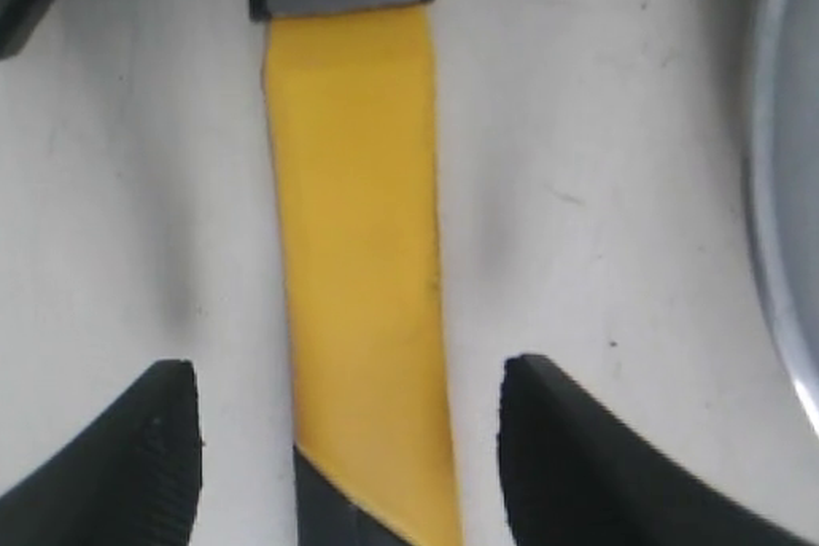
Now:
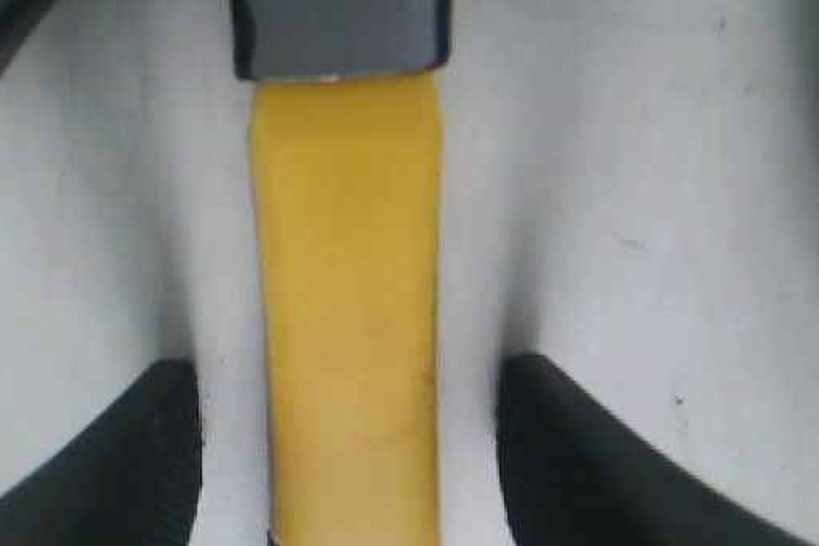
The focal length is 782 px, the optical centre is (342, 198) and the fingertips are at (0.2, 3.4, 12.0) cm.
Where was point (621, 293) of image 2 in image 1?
[562, 244]
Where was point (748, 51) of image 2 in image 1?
[663, 29]
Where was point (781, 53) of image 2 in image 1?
[691, 30]
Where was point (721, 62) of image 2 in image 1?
[641, 39]
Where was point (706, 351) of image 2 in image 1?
[635, 297]
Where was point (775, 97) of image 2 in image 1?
[687, 67]
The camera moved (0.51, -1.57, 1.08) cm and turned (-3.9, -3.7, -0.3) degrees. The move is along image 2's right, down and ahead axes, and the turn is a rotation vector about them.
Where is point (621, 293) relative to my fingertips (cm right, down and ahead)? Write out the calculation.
In image 1: (562, 244)
Lens distortion: small
With the camera's turn undone = (562, 244) rotated by (3.9, 3.7, 0.3) degrees = (617, 192)
Parallax in y = 192 − 293 = -101 px
Pixels from centre = 192 − 198 = -6 px
Depth = (focal length × move down − pixels from centre × move ahead) ÷ parallax = (782 × (-1.57) − (-6) × 1.08) ÷ (-101) = (-1227.74 − (-6.48)) ÷ (-101) = -1221.26 ÷ (-101) = 12.1 cm
Right of the camera = (x − centre x) × depth ÷ focal length = (621 − 342) × 12.1 ÷ 782 = 4.3 cm
Down from the camera = (y − centre y) × depth ÷ focal length = (293 − 198) × 12.1 ÷ 782 = 1.5 cm
From the fingertips = (right, down, depth) − fingertips = (4.3, 1.5, 12.1) − (0.2, 3.4, 12.0) = (4.1, -1.9, 0.1) cm
Is that point where the fingertips would close? no
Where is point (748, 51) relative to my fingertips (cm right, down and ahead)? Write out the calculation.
In image 1: (663, 29)
Lens distortion: small
With the camera's turn undone = (663, 29) rotated by (3.9, 3.7, 0.3) degrees = (731, -32)
Parallax in y = -32 − 51 = -83 px
Pixels from centre = -32 − 198 = -230 px
Depth = (focal length × move down − pixels from centre × move ahead) ÷ parallax = (782 × (-1.57) − (-230) × 1.08) ÷ (-83) = (-1227.74 − (-248.4)) ÷ (-83) = -979.34 ÷ (-83) = 11.8 cm
Right of the camera = (x − centre x) × depth ÷ focal length = (748 − 342) × 11.8 ÷ 782 = 6.1 cm
Down from the camera = (y − centre y) × depth ÷ focal length = (51 − 198) × 11.8 ÷ 782 = -2.2 cm
From the fingertips = (right, down, depth) − fingertips = (6.1, -2.2, 11.8) − (0.2, 3.4, 12.0) = (5.9, -5.6, -0.2) cm
Is that point where the fingertips would close? no
